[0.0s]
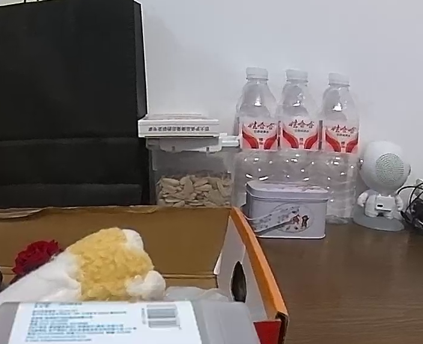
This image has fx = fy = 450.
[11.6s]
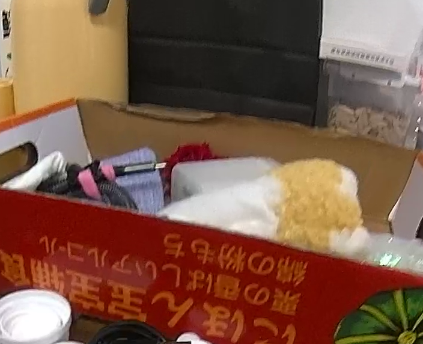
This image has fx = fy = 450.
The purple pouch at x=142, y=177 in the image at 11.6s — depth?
29.9cm
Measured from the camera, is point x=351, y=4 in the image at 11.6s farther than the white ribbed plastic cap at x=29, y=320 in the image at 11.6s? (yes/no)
yes
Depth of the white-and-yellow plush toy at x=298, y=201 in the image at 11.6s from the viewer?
20.4cm
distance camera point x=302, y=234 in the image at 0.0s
57.7cm
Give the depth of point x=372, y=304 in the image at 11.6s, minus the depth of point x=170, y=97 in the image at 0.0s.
-51.9cm
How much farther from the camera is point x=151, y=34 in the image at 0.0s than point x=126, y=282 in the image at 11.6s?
47.5cm
